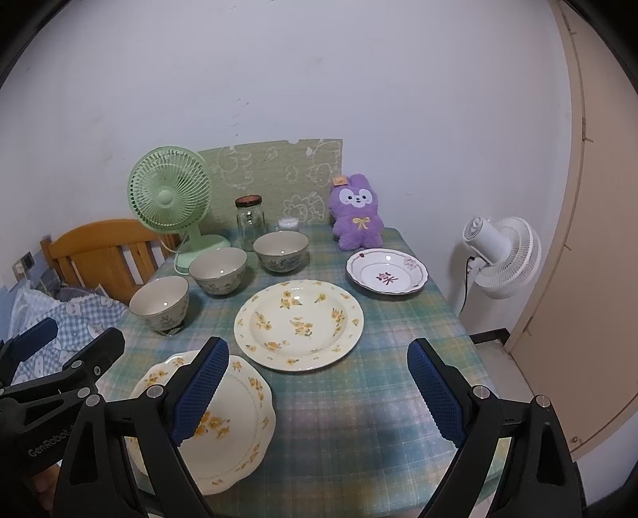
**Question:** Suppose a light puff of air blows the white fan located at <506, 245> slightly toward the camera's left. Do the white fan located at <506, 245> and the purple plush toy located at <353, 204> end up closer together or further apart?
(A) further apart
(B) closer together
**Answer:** (B)

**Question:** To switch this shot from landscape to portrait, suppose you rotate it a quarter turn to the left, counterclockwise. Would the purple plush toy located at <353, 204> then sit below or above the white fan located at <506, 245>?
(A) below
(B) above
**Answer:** (A)

